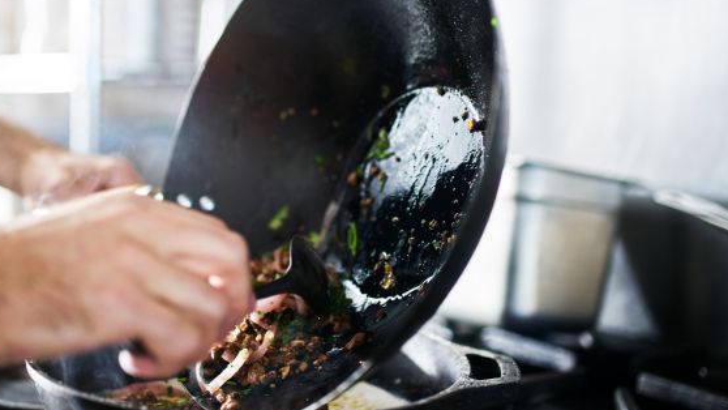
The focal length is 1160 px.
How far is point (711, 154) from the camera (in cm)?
94.0
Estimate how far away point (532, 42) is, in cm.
107.6
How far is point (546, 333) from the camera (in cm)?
92.6
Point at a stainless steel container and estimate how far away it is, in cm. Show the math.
Pixel: (542, 251)
Edges: (485, 324), (594, 175)
Size in pixels = √((594 − 485)² + (324 − 175)²) = 185 px
True size ≈ 14.4 cm
Distance = focal length × true size / size in pixels = 1160 × 14.4 / 185 = 90.3 cm
